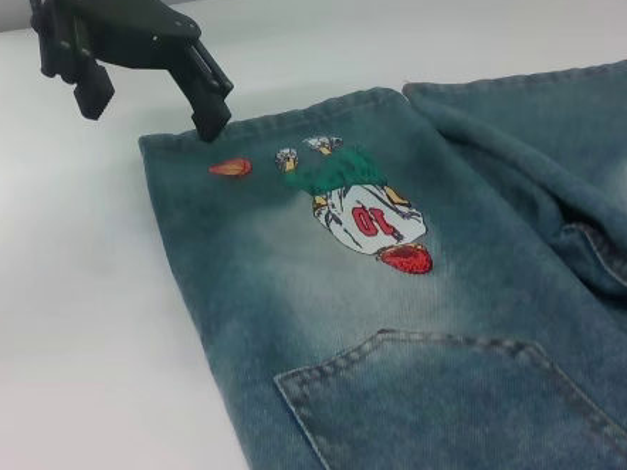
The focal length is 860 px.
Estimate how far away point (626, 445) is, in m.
0.32
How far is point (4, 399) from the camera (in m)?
0.39
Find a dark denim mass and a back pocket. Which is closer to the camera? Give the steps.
Dark denim mass: pixel (412, 277), depth: about 42.4 cm
Back pocket: pixel (409, 399), depth: about 34.9 cm
Depths: 34.9 < 42.4
Closer: back pocket
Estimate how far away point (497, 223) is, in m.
0.45
